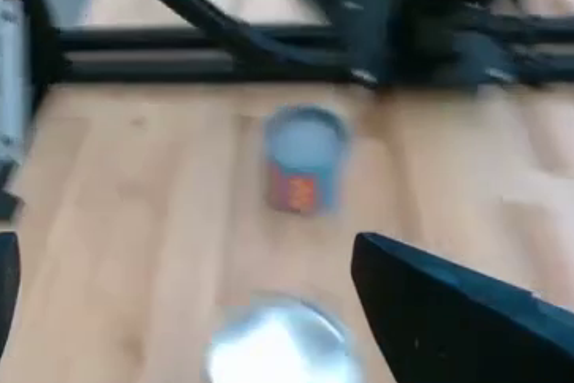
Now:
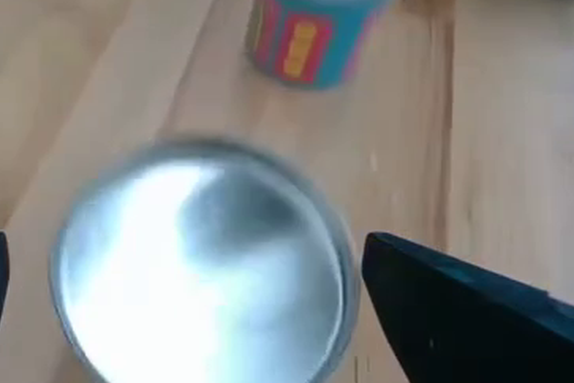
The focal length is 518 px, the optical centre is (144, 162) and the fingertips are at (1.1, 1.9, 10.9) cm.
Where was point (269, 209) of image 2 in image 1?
[321, 339]
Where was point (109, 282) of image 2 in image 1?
out of view
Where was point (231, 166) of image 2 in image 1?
[291, 311]
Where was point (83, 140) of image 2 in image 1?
[173, 285]
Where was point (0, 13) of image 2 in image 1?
[90, 205]
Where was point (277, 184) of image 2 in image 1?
[319, 320]
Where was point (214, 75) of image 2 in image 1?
[246, 220]
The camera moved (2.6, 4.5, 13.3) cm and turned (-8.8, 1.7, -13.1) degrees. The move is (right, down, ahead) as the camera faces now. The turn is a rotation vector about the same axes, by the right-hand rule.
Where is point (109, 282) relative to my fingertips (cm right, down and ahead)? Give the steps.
Match in image 1: out of view, so can't triangulate
Estimated depth: about 12.0 cm
Right of the camera = (x - centre x) * depth / focal length = (109 - 144) * 12.0 / 518 = -0.8 cm
Down from the camera = (y - centre y) * depth / focal length = (282 - 162) * 12.0 / 518 = 2.8 cm
From the fingertips = (right, down, depth) - fingertips = (-0.8, 2.8, 12.0) - (1.1, 1.9, 10.9) = (-1.9, 0.9, 1.1) cm
If I closed now, would that point be between the fingertips? maybe
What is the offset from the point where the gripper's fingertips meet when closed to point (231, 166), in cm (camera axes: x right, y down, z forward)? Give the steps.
Match in image 1: (291, 311)
Lens distortion: small
Without the rotation = (291, 311) rotated by (8.8, -1.7, 13.1) degrees = (243, 254)
Parallax in y = 254 - 166 = 88 px
Pixels from centre = 254 - 162 = 92 px
Depth = (focal length * move down - pixels from centre * move ahead) / parallax = (518 * 4.5 - 92 * 13.3) / 88 = (2331 - 1223.6) / 88 = 1107.4 / 88 = 12.6 cm
Right of the camera = (x - centre x) * depth / focal length = (231 - 144) * 12.6 / 518 = 2.1 cm
Down from the camera = (y - centre y) * depth / focal length = (166 - 162) * 12.6 / 518 = 0.1 cm
From the fingertips = (right, down, depth) - fingertips = (2.1, 0.1, 12.6) - (1.1, 1.9, 10.9) = (1.0, -1.8, 1.7) cm
If I closed now, would that point be between the fingertips? no
